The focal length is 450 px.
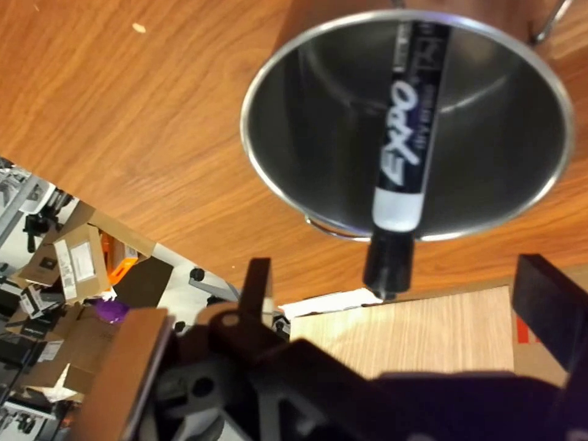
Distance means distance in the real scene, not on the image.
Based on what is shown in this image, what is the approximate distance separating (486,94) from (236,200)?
0.18 metres

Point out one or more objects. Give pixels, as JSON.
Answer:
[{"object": "black marker", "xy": [405, 132]}]

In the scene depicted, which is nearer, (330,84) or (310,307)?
(330,84)

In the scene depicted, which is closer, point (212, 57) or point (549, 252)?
point (212, 57)

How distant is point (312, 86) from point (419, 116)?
6.2cm

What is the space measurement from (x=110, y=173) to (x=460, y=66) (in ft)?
0.80

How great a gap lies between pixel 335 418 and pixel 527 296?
0.10 meters

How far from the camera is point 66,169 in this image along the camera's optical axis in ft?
1.08

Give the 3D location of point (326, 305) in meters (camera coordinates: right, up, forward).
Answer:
(0.030, -0.078, 0.411)

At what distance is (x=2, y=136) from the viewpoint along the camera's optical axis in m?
0.32

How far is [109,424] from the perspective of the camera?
0.08 m

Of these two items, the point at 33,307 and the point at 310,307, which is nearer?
the point at 310,307

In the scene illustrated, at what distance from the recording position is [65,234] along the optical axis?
5.094 ft

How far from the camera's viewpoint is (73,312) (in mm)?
2580

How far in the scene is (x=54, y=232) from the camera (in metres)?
1.76

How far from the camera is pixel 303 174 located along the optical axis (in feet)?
0.60

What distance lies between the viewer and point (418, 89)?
0.470 ft

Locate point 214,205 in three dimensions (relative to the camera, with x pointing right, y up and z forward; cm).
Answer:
(-5.6, 1.1, 32.0)
